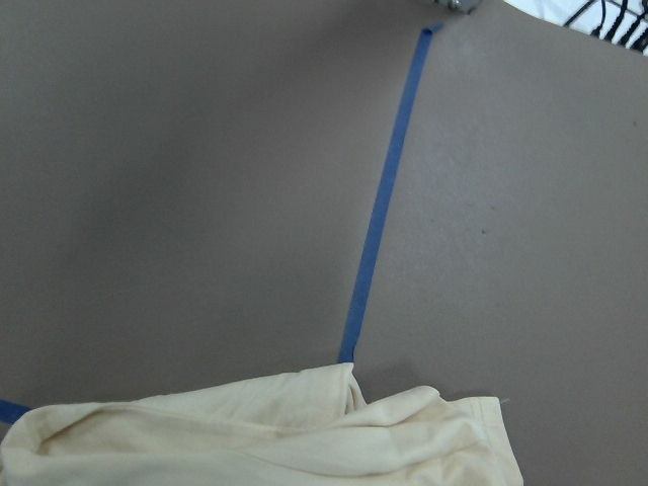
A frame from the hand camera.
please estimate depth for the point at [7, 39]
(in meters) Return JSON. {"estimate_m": 0.321}
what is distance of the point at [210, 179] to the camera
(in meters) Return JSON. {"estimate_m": 0.310}
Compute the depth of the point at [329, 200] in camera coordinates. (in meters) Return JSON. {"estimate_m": 0.318}
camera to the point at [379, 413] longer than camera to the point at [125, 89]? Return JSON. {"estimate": false}
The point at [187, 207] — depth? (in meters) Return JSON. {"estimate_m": 0.301}
